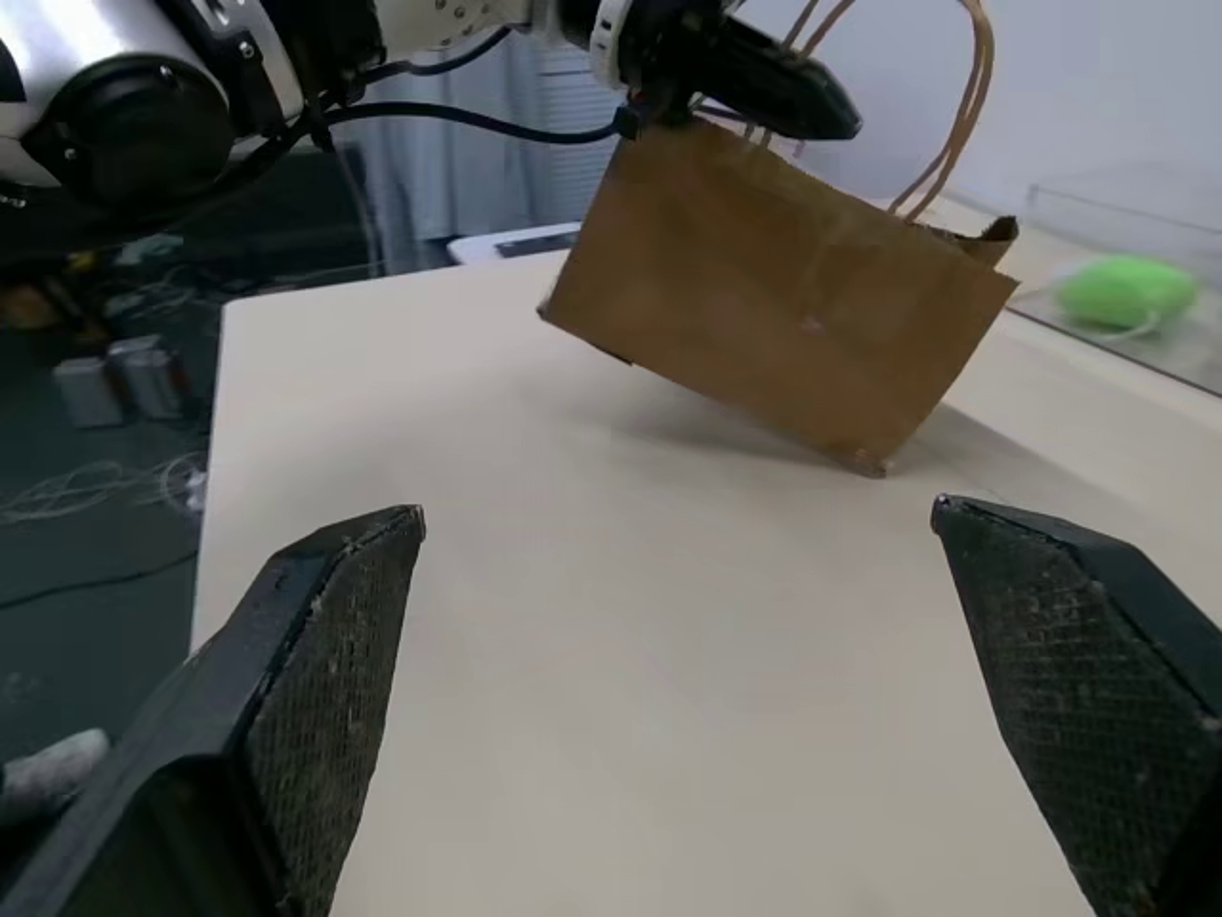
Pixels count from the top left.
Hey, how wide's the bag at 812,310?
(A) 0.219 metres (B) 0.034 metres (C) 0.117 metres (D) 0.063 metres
C
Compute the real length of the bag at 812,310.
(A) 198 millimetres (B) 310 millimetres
A
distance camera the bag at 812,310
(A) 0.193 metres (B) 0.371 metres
B
